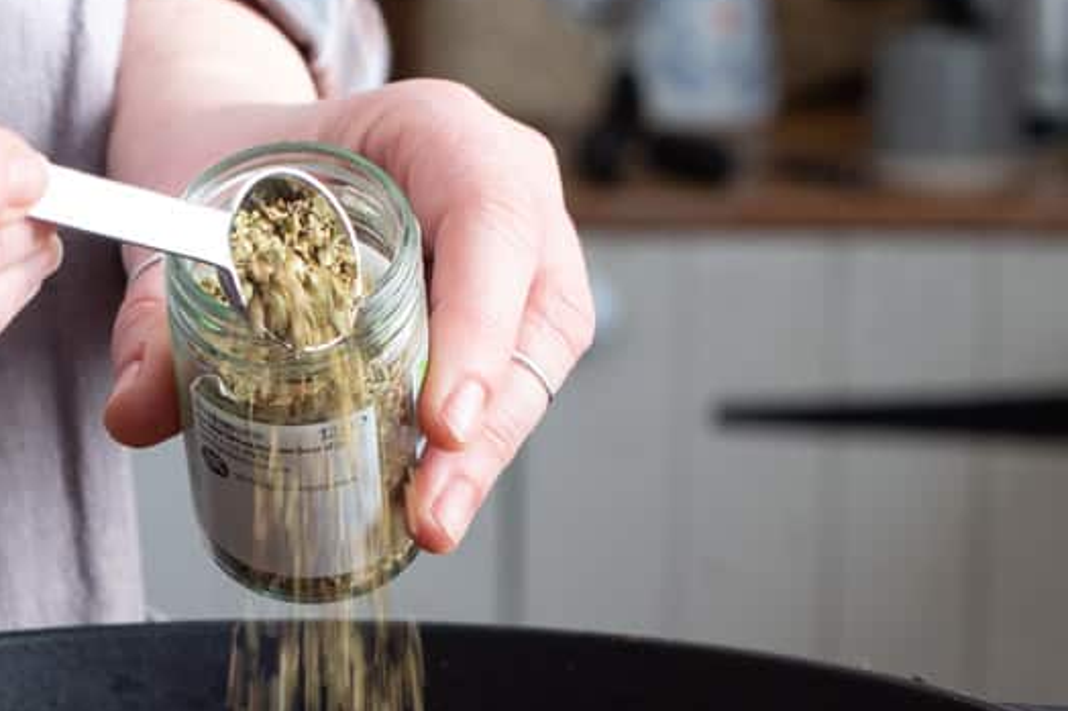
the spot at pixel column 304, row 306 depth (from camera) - 71.1 centimeters
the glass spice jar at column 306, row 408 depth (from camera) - 71.1 centimeters
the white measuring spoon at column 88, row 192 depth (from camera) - 66.1 centimeters
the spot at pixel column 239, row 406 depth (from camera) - 71.9 centimeters
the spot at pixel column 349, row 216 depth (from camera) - 73.5 centimeters
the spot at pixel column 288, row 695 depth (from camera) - 79.7 centimeters
